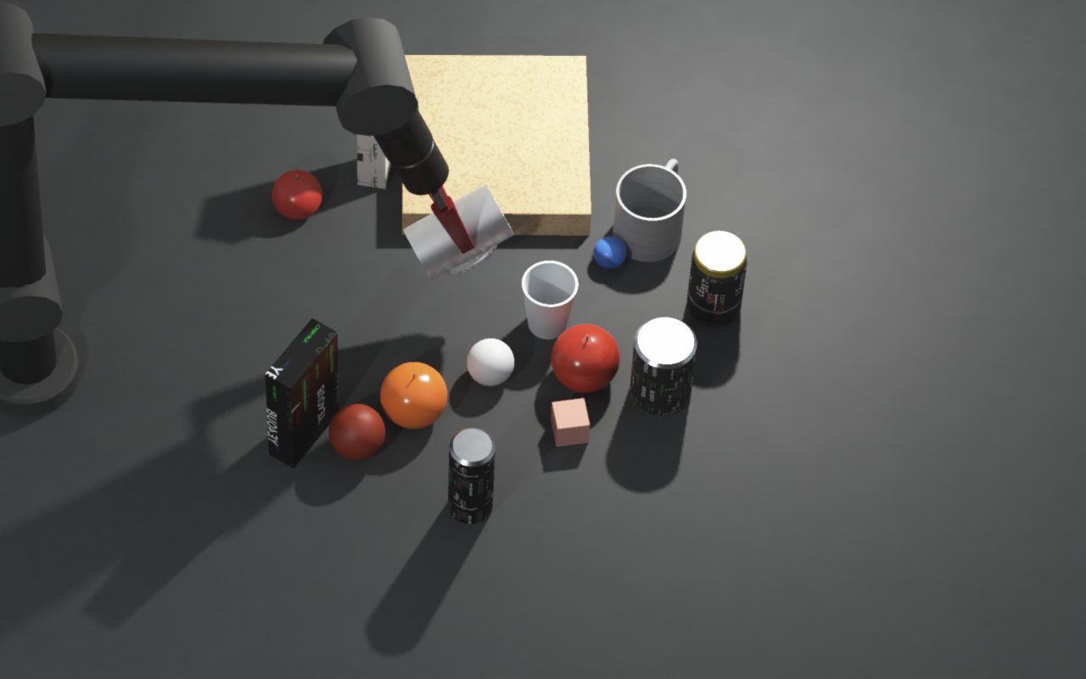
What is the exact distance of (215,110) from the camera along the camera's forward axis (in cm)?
482.7

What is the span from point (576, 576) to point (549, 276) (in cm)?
39.1

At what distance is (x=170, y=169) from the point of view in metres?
4.773

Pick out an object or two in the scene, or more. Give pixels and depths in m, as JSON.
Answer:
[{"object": "block", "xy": [570, 422], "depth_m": 4.534}]

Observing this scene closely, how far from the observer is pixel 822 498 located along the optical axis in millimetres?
4531

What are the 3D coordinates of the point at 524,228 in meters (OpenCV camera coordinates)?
(-0.022, -0.136, 4.722)

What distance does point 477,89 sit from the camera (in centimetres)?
480.2

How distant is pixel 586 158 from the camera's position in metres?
4.747

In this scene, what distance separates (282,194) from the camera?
4.696 m

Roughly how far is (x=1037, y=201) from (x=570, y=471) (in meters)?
0.716

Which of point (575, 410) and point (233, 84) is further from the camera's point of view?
point (575, 410)

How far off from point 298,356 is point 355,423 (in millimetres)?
127

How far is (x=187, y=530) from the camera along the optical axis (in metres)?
4.477

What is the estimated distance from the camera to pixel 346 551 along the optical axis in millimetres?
4468

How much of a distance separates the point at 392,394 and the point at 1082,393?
2.744ft

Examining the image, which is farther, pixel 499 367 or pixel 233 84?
pixel 499 367

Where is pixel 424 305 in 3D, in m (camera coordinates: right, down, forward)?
(-0.144, -0.042, 4.669)

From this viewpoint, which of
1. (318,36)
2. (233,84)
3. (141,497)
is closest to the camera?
(233,84)
